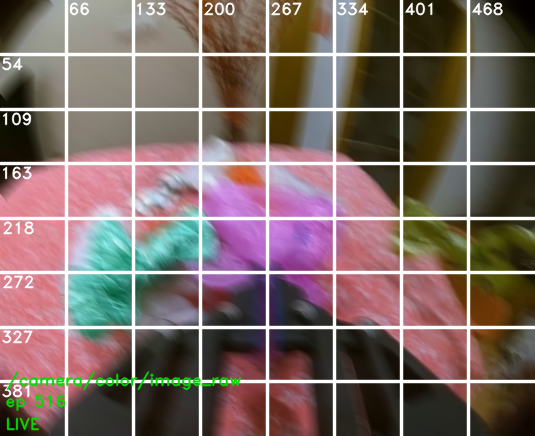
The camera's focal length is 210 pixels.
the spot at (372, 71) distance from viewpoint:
93 cm
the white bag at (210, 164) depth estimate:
26 cm
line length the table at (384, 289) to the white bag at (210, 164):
26 cm
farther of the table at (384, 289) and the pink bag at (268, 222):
the table
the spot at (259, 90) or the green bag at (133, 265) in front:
the green bag at (133, 265)
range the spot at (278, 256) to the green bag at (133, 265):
10 cm
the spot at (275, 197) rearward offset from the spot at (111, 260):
5 cm
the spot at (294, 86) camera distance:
74 cm
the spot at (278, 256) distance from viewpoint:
13 cm
